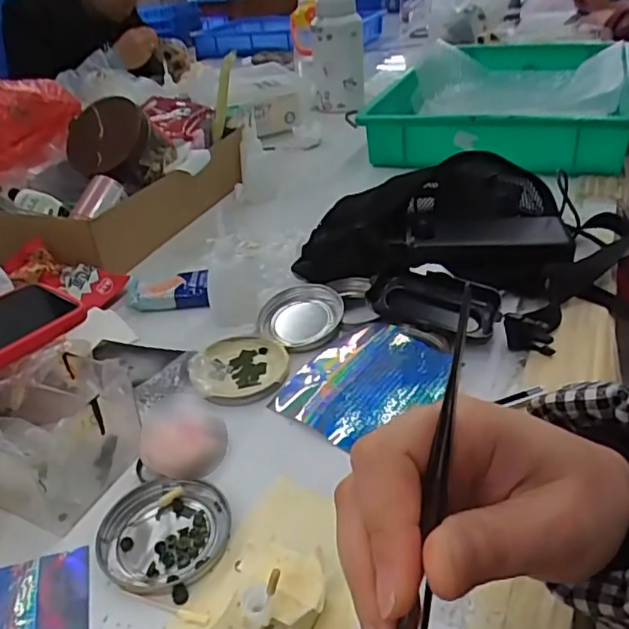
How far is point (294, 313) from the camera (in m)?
0.534
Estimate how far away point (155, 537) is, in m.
0.359
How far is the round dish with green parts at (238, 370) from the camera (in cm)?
49.1
